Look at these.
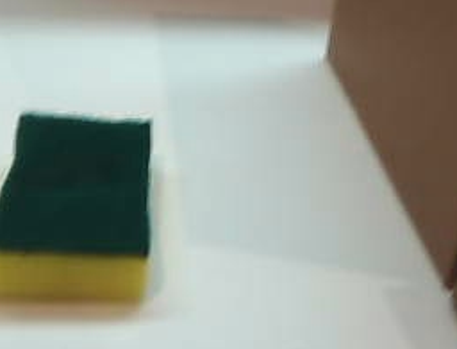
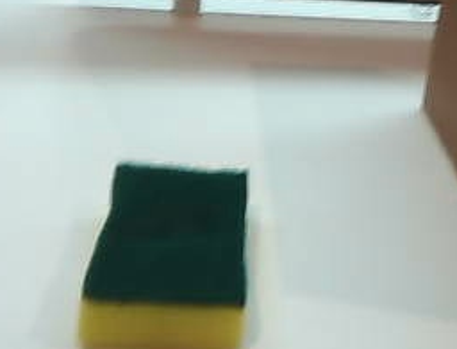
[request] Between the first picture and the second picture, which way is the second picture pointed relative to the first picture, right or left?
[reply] left
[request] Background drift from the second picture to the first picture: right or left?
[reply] left
